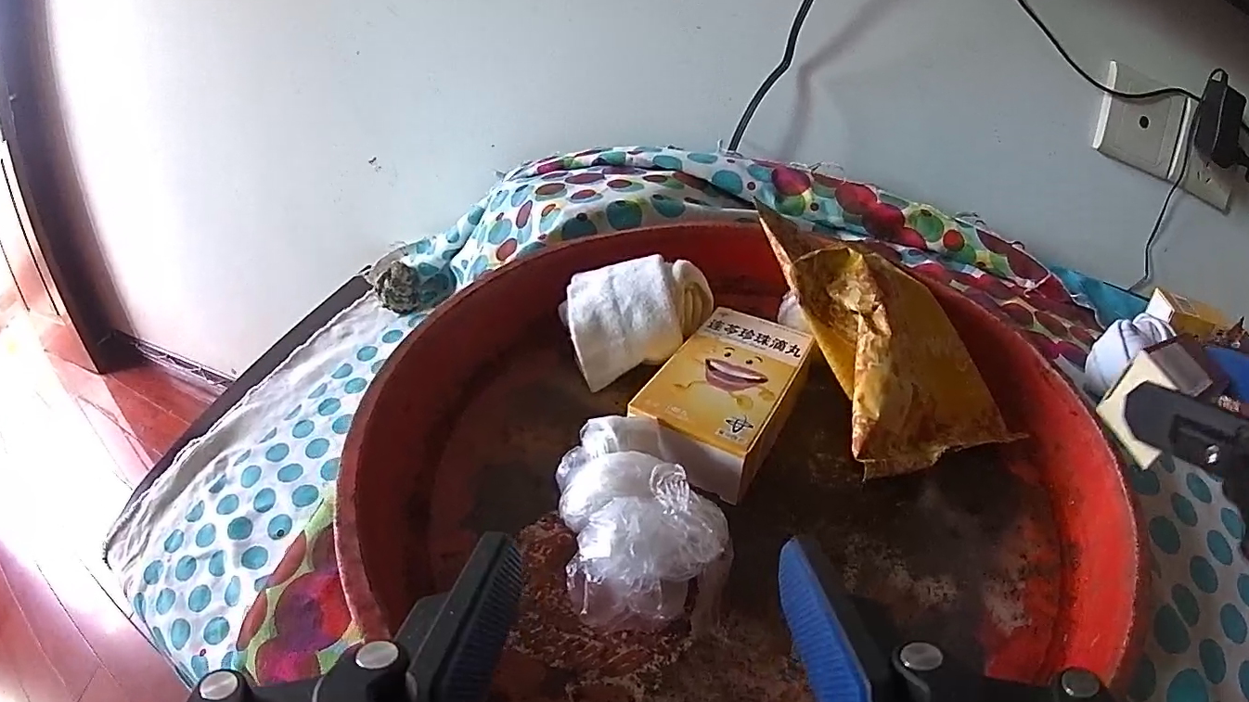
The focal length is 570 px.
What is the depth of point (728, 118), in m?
0.448
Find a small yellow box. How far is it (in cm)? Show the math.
Pixel: (722, 397)
Edge pixels: (668, 360), (780, 427)
Apparent span = √((780 − 668)² + (427 − 360)²) = 131 px
Physical span ≈ 5.4 cm
Distance = focal length × physical span / apparent span = 570 × 5.4 / 131 = 23.5 cm
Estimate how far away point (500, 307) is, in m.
0.281
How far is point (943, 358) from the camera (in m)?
0.244
